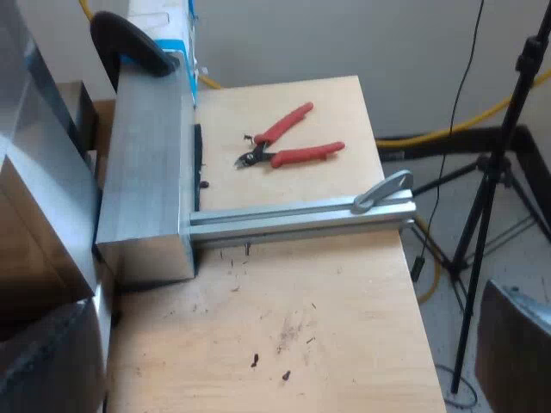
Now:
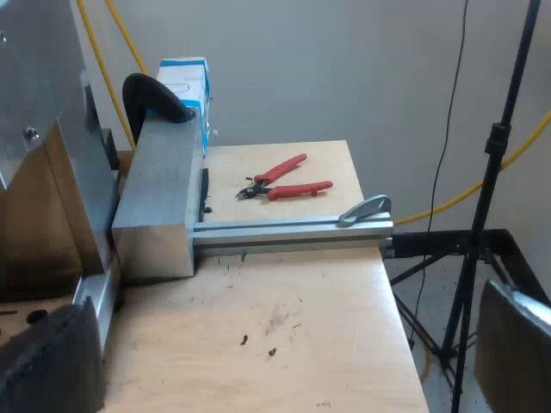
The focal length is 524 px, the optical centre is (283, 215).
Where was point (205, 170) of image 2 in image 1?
[197, 127]
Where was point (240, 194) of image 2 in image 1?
[240, 162]
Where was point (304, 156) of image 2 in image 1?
[310, 105]
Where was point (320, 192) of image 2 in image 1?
[330, 155]
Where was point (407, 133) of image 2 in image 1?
[423, 29]
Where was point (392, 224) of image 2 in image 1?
[414, 207]
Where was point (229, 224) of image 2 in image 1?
[229, 213]
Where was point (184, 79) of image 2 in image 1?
[162, 6]
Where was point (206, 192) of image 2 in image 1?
[200, 159]
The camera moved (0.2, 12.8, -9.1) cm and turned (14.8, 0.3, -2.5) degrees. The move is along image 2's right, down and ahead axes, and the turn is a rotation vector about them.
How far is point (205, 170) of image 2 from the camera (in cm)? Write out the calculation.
In image 1: (197, 127)
Lens distortion: small
Without the rotation = (197, 127) rotated by (-14.8, -0.3, 2.5) degrees = (196, 260)
Parallax in y = 260 − 170 = 90 px
Pixels from centre = 260 − 215 = 45 px
Depth = (focal length × move down − pixels from centre × move ahead) ÷ parallax = (524 × 12.8 − 45 × (-9.1)) ÷ 90 = (6707.2 − (-409.5)) ÷ 90 = 7116.7 ÷ 90 = 79.1 cm
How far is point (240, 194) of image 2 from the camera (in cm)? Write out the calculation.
In image 1: (240, 162)
Lens distortion: small
Without the rotation = (240, 162) rotated by (-14.8, -0.3, 2.5) degrees = (236, 296)
Parallax in y = 296 − 194 = 102 px
Pixels from centre = 296 − 215 = 81 px
Depth = (focal length × move down − pixels from centre × move ahead) ÷ parallax = (524 × 12.8 − 81 × (-9.1)) ÷ 102 = (6707.2 − (-737.1)) ÷ 102 = 7444.3 ÷ 102 = 73.0 cm
